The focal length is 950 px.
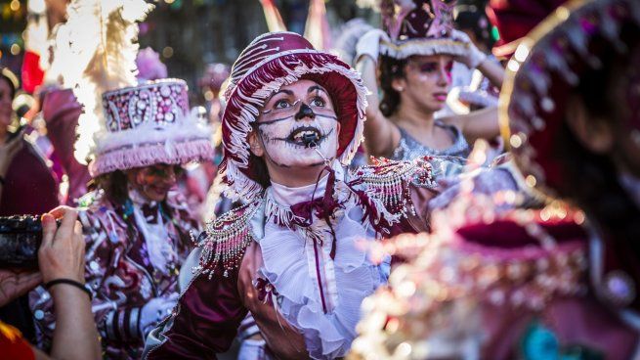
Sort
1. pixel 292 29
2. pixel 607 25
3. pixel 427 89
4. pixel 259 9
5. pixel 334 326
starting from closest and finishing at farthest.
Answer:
pixel 607 25
pixel 334 326
pixel 427 89
pixel 292 29
pixel 259 9

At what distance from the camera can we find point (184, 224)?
5453 millimetres

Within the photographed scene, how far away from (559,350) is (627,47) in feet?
1.75

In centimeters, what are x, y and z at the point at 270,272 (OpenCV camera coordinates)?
(-19, 34, 355)

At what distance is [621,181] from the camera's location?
1.66 metres

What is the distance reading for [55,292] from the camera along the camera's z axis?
10.6 feet

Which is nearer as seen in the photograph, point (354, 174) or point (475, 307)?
point (475, 307)

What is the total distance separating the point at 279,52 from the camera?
12.1ft

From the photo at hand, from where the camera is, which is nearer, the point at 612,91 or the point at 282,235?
the point at 612,91

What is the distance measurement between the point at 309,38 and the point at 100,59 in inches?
47.5

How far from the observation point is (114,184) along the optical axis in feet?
17.3

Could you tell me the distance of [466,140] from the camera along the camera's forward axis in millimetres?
5887

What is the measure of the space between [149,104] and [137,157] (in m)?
0.33

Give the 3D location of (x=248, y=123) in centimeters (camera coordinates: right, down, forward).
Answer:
(-28, -22, 375)

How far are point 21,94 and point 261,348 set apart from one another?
7.02m

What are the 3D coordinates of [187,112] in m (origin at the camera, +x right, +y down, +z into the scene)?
(-0.76, -0.38, 5.43)

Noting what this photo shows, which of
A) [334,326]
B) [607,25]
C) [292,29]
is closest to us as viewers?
[607,25]

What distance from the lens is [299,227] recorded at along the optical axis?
3.59 meters

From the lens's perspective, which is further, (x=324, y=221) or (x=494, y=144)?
(x=494, y=144)

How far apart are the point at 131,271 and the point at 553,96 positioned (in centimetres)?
363

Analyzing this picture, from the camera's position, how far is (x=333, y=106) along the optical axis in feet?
12.6

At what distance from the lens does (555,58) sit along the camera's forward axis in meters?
1.69

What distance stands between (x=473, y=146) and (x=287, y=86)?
2497mm
